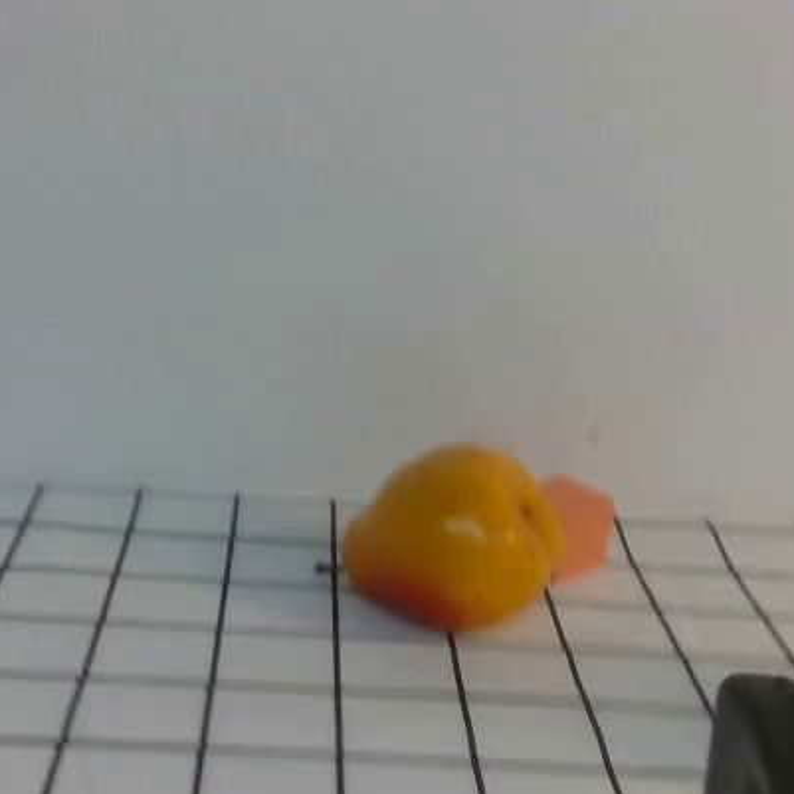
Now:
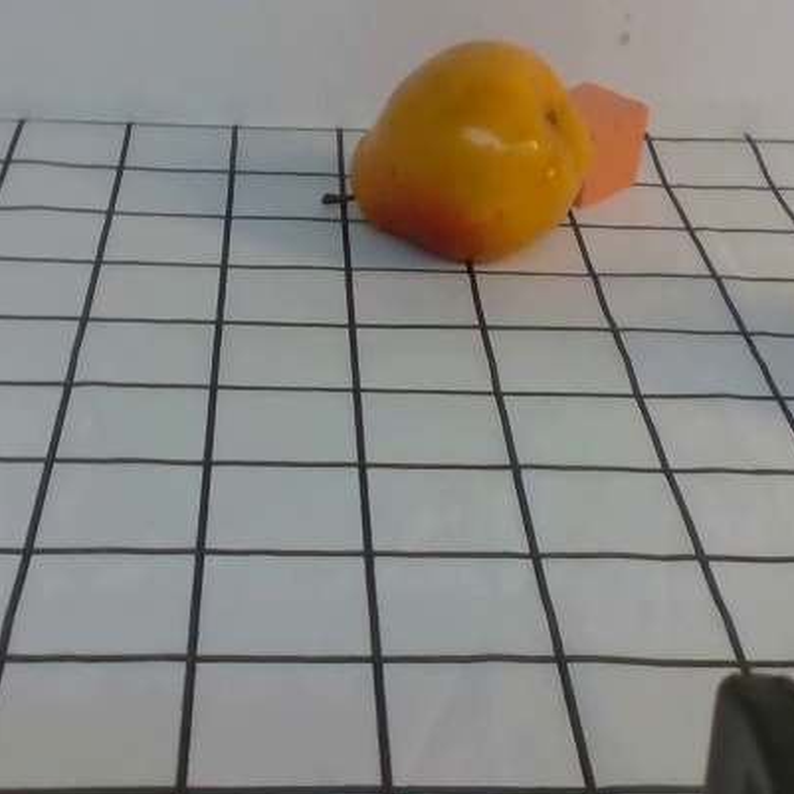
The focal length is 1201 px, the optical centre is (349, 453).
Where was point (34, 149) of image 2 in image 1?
[50, 512]
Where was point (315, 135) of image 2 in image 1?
[311, 506]
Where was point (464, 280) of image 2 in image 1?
[444, 648]
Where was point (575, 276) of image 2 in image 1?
[549, 650]
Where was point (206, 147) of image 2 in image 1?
[210, 515]
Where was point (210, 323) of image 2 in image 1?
[203, 683]
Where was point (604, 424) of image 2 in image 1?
out of view
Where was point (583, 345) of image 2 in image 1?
[556, 716]
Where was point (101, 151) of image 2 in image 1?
[112, 516]
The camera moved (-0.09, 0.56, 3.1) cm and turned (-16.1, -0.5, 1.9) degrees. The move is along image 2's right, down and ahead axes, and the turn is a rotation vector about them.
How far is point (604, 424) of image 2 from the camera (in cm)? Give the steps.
Match in image 1: out of view, so can't triangulate
Depth ≈ 40.7 cm
